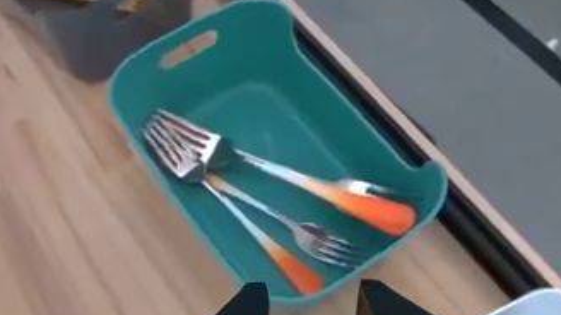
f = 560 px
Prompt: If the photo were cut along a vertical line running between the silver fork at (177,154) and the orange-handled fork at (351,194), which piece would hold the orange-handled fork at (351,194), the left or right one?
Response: right

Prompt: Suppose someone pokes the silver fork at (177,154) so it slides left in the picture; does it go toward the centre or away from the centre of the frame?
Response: away from the centre

